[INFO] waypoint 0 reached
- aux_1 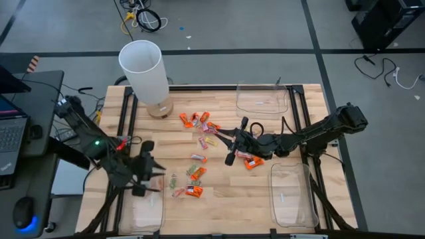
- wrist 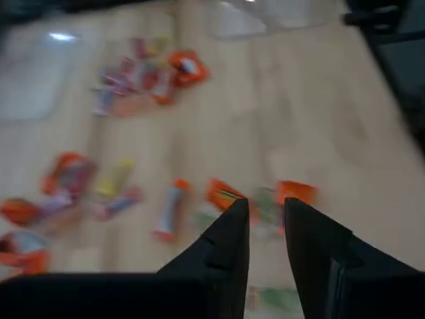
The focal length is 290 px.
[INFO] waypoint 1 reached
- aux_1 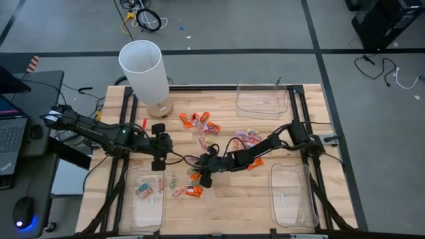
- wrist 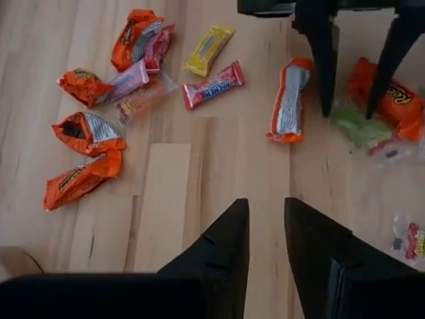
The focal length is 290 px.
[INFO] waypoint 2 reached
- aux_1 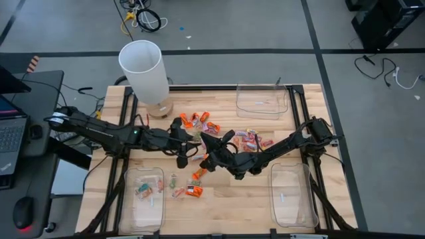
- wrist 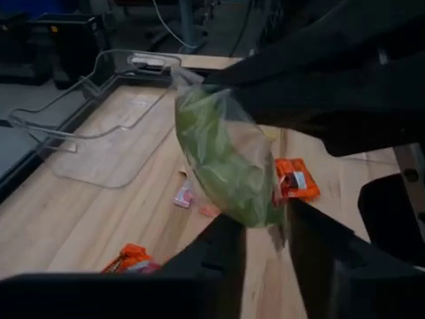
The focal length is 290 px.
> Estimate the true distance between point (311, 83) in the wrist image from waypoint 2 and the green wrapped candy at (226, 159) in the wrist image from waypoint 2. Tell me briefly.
Approximately 3.7 centimeters.
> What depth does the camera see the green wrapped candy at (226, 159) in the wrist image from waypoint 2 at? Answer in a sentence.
It's about 8.2 centimeters away.
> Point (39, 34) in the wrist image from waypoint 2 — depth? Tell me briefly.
Estimated at 224.5 centimeters.
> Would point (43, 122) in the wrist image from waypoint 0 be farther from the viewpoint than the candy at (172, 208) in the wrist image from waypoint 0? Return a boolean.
true
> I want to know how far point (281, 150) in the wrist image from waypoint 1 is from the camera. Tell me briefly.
Roughly 24.8 centimeters from the viewpoint.
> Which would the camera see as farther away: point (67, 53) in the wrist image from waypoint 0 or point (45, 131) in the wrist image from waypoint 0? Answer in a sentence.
Point (67, 53) in the wrist image from waypoint 0, it's more distant.
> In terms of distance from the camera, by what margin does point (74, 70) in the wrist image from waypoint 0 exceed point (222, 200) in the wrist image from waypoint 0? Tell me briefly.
19.9 centimeters more distance.
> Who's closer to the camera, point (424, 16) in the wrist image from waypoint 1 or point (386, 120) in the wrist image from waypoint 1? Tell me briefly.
Going with point (424, 16) in the wrist image from waypoint 1.
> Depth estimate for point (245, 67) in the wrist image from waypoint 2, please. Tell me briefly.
Approximately 8.5 centimeters.
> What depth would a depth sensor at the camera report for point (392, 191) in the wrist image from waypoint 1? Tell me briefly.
Roughly 21.4 centimeters.
